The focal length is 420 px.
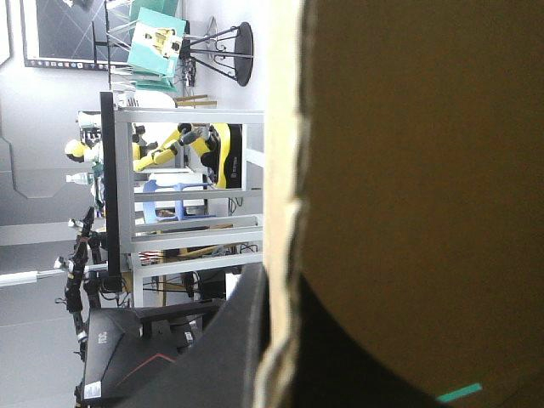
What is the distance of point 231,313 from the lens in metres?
0.088

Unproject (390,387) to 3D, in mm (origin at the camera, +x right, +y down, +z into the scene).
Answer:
(18, 30, 62)

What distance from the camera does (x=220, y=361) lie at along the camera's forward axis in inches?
2.77

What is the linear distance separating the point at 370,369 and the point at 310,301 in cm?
2.6

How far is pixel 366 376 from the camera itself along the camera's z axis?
0.215 ft

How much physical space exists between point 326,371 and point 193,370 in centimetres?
2.1

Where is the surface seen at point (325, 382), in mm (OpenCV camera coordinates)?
(9, 30, 64)

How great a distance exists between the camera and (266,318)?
95 millimetres

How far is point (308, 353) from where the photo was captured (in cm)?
7.3

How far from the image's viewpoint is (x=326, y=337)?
0.078 meters

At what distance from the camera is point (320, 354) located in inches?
2.87

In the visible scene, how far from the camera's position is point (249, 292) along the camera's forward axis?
96 millimetres

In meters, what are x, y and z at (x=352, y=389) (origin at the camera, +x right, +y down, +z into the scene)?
(0.012, 0.030, 0.061)

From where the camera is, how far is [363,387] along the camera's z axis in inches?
2.45
